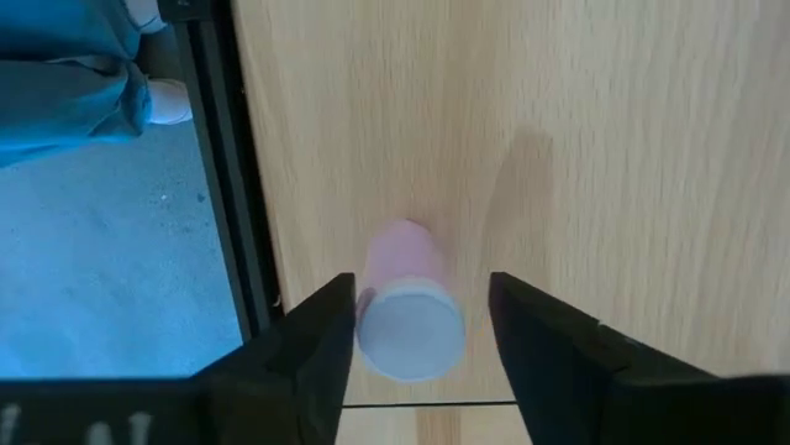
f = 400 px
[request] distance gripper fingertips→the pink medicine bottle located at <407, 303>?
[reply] 1.6 cm
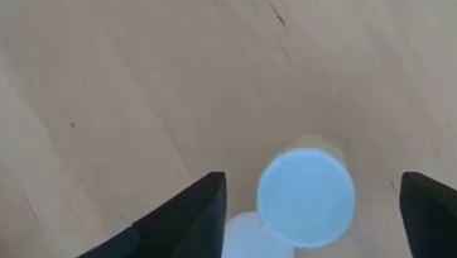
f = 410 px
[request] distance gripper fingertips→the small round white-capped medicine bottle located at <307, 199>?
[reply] 0.4 cm
